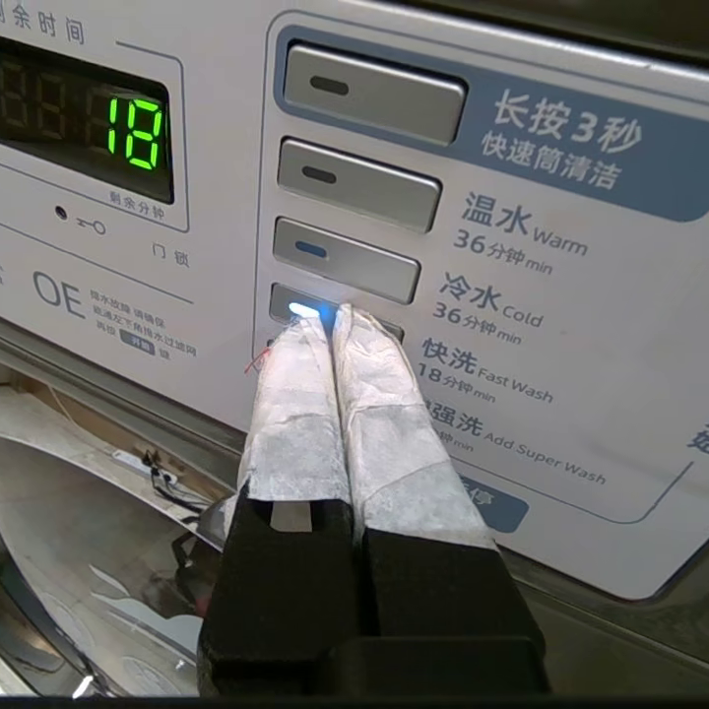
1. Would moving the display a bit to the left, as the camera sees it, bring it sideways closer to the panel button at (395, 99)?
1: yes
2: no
2
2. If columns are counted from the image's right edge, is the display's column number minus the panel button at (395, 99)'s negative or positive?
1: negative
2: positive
2
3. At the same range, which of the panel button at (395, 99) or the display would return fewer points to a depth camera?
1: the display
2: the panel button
2
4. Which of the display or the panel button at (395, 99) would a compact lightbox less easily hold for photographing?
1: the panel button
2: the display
2
